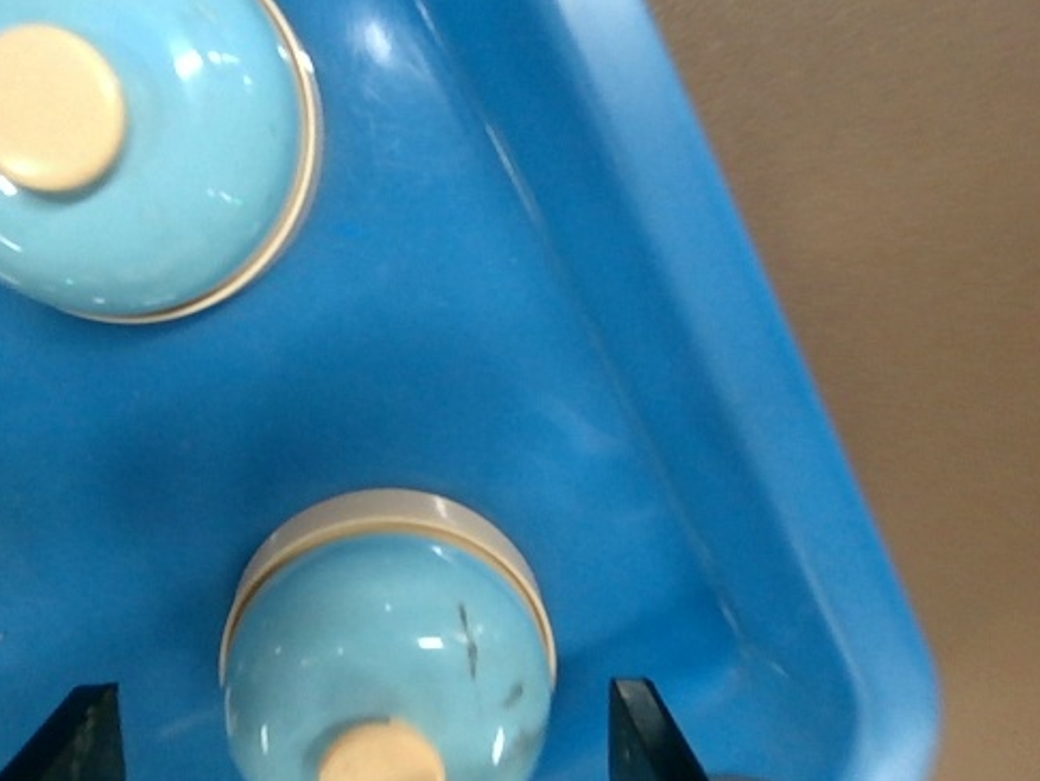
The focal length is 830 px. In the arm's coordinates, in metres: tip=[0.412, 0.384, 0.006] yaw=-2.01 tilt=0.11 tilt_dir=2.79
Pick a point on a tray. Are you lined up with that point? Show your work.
Tray: at (3, 503)
Going straight down, the gripper lands at: (365, 696)
Error right in the image ≈ -0.070 m
Error up in the image ≈ 0.039 m
Image right, in the arm's axes = (cos(yaw), sin(yaw)) = (cos(-2.01), sin(-2.01)) = (-0.425, -0.905)
Image up, in the arm's axes = (-sin(yaw), cos(yaw)) = (0.905, -0.425)
Move = error right * image right + error up * image up = -0.070 * (-0.425, -0.905) + 0.039 * (0.905, -0.425) = (0.065, 0.047) m
Goal = tip + move = (0.412, 0.384) + (0.065, 0.047) = (0.477, 0.431) m
Distance to move = sqrt(0.065^2 + 0.047^2) = 0.080 m
Lined up (within 0.02 m)? 0.080 >= 0.02, so no
